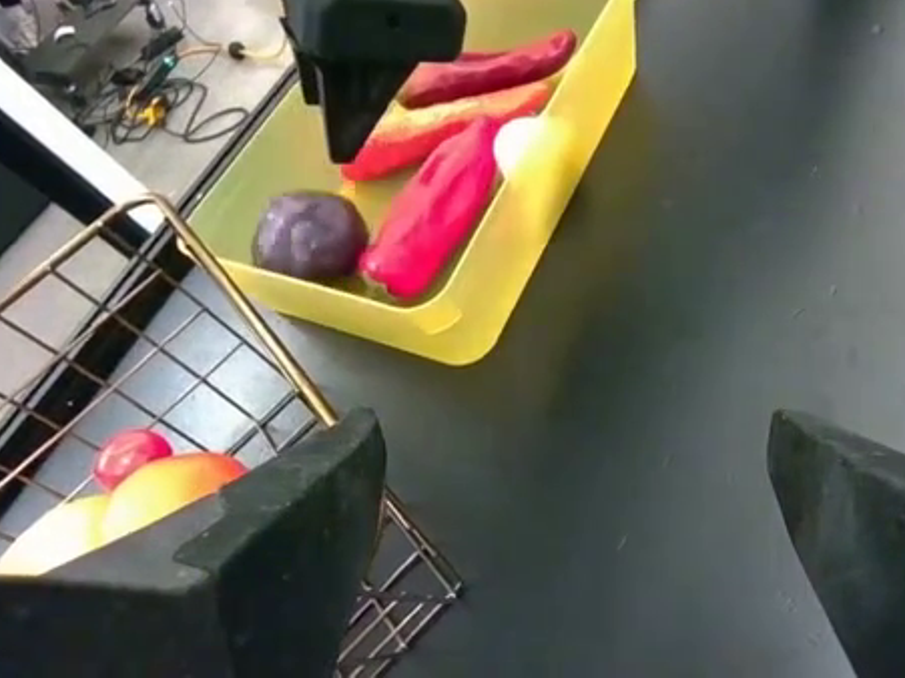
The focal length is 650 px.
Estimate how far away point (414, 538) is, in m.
0.29
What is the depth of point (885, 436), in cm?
25.5
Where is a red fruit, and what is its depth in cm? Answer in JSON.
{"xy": [135, 448], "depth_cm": 30.7}
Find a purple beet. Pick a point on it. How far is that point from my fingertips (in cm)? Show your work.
Where the fingertips would meet: pixel (581, 437), depth ≈ 11.0 cm
Purple beet: pixel (312, 229), depth ≈ 34.9 cm
Ahead = object depth - fingertip depth = 34.9 - 11.0 = 23.9 cm
Right of the fingertips ≈ -12.3 cm
Down from the fingertips ≈ -6.9 cm
Straight-line distance = sqrt(ahead^2 + right^2 + down^2) = sqrt(23.9^2 + (-12.3)^2 + (-6.9)^2) = 27.8 cm
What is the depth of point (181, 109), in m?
2.51
